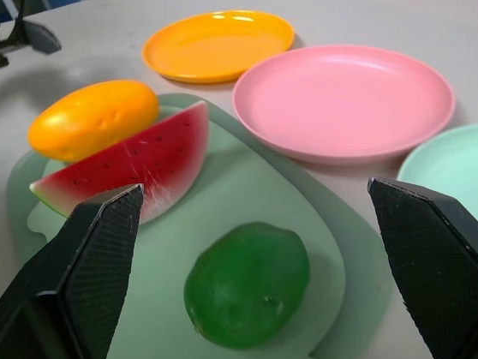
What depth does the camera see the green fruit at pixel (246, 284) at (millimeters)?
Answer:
156 mm.
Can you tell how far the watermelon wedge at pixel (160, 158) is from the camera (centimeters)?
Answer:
24.5 cm.
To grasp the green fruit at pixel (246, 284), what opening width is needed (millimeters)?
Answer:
52 mm.
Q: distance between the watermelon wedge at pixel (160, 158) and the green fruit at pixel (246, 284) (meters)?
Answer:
0.122 m.
